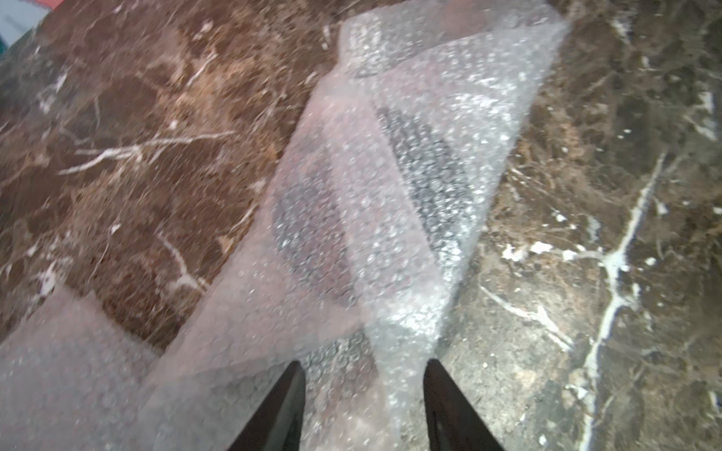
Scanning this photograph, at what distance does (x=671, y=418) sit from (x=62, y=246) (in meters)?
0.480

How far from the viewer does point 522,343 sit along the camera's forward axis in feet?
0.636

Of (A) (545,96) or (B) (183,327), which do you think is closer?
(B) (183,327)

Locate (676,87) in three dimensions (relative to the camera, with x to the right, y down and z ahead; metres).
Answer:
(0.272, -0.111, 0.229)

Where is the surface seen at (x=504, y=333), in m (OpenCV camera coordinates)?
(0.104, 0.073, 0.196)

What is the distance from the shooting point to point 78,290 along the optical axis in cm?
23.0

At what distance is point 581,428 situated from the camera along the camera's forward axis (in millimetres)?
180

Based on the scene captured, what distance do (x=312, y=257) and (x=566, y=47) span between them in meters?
0.291

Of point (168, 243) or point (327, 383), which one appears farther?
point (168, 243)

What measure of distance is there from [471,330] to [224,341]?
186 millimetres

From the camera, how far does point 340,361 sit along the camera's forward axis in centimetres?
20.0

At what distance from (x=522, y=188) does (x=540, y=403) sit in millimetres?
146

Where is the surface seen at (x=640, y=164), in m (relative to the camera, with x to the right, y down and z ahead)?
(0.226, -0.046, 0.216)

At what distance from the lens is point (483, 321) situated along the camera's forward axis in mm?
199

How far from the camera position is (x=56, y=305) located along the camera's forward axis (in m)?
0.224

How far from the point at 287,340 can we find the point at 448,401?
0.159 meters

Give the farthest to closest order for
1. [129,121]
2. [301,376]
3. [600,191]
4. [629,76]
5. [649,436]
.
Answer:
[129,121]
[629,76]
[600,191]
[649,436]
[301,376]

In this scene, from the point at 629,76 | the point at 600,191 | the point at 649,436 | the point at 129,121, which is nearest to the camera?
the point at 649,436

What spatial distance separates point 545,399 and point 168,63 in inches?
16.97

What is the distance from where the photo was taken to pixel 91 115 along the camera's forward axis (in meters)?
0.270

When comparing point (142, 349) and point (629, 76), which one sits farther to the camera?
point (629, 76)

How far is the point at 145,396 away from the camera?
0.205 meters

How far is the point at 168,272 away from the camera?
227 millimetres
